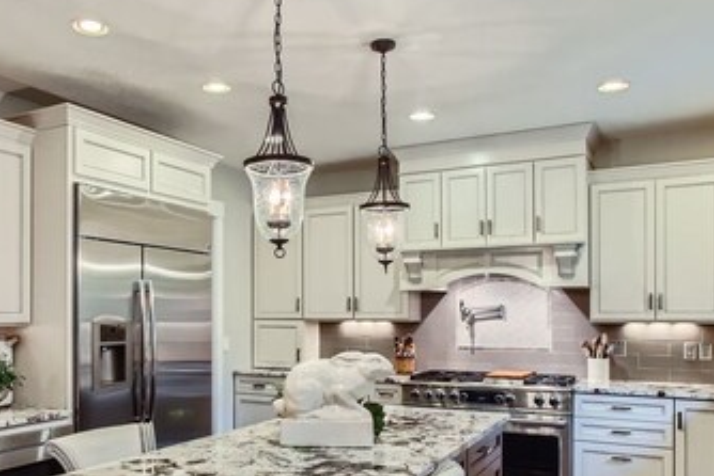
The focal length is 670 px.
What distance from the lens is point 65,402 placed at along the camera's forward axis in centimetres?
338

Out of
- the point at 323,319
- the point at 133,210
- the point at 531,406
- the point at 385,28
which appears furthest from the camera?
the point at 323,319

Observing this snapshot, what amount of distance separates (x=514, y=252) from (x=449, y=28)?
231 centimetres

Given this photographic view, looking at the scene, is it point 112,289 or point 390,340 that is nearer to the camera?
point 112,289

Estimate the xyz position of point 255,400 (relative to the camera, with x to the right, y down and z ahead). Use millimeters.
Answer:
(-883, 1409, 5591)

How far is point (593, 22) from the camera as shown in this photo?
3.23 m

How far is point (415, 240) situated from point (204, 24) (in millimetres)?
2656

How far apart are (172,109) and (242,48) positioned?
1.15 metres

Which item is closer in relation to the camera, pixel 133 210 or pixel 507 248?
pixel 133 210

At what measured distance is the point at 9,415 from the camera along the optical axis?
3.11m

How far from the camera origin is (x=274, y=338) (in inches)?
232

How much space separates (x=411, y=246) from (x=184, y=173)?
1.85 meters

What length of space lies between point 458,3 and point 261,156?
3.84 feet

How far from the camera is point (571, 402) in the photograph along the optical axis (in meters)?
4.57

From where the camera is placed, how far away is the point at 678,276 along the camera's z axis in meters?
4.71

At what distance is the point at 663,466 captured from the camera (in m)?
4.34

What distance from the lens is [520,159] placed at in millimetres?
5037

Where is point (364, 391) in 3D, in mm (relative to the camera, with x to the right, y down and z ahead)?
(24, 568, 2412)

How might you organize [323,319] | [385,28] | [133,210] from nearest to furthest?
[385,28]
[133,210]
[323,319]

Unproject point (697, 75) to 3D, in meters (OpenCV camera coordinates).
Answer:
(1.83, -0.85, 3.98)

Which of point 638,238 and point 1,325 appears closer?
point 1,325

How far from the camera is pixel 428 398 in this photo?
4.87 m

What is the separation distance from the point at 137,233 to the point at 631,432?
340cm
